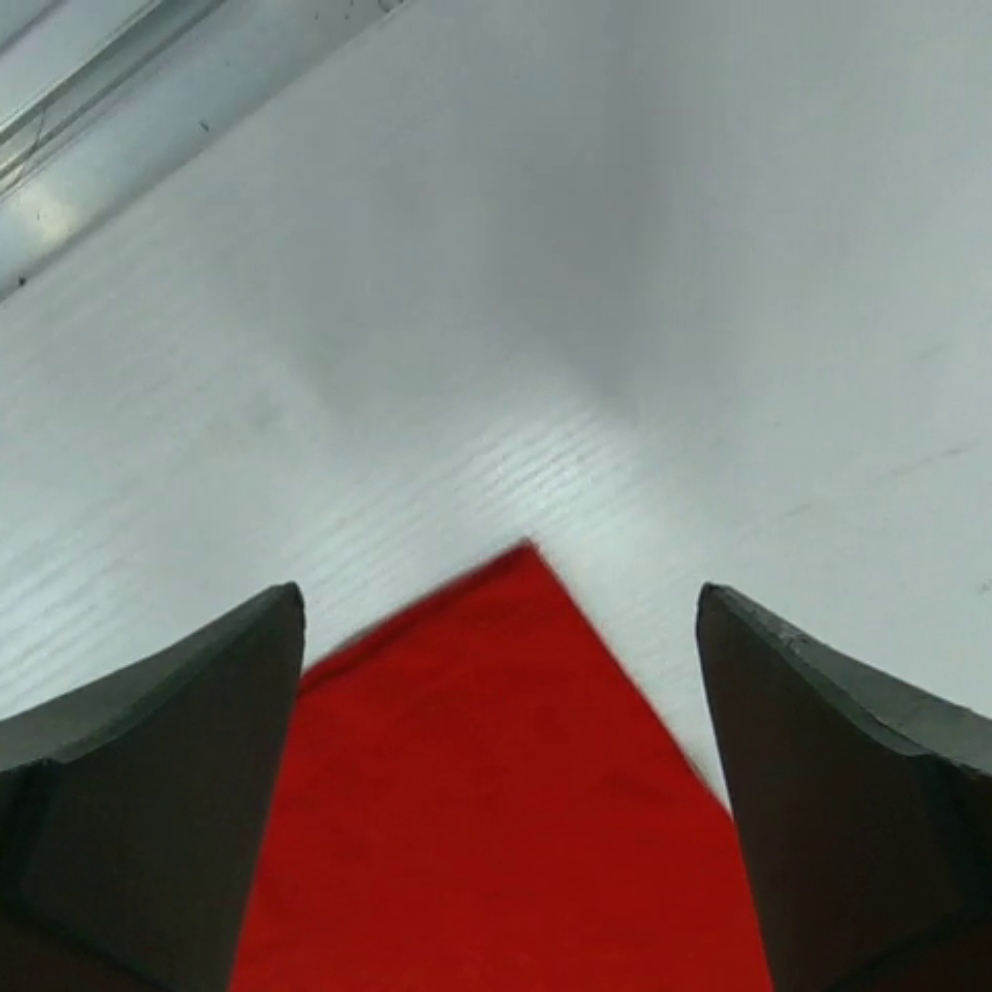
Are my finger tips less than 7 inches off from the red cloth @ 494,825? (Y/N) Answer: Y
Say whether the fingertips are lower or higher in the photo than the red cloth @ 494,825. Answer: higher
